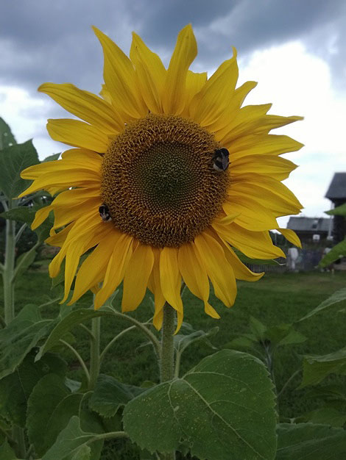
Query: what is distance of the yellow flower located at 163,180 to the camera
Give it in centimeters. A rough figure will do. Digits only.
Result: 62
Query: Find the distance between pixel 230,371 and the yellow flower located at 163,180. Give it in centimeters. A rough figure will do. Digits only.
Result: 18
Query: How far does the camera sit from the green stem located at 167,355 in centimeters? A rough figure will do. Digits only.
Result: 63
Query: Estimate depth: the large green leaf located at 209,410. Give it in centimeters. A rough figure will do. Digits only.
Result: 55
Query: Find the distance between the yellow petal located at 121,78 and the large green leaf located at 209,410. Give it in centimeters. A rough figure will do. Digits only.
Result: 29
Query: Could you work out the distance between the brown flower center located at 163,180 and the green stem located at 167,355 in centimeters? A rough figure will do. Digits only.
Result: 16
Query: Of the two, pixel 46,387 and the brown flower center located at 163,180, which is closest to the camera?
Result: brown flower center located at 163,180
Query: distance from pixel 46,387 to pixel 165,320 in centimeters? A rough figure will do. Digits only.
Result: 17
